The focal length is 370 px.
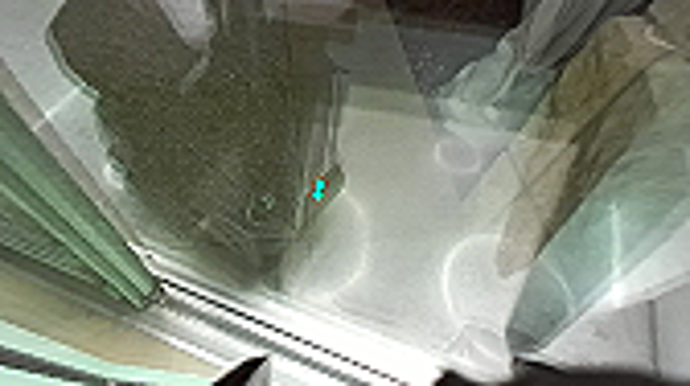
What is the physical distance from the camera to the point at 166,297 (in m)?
1.304

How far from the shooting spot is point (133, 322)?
1.260 meters

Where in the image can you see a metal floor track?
(277, 330)

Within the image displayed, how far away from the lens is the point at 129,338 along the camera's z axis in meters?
1.161

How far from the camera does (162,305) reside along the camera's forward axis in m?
1.304

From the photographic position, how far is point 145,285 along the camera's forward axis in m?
1.177
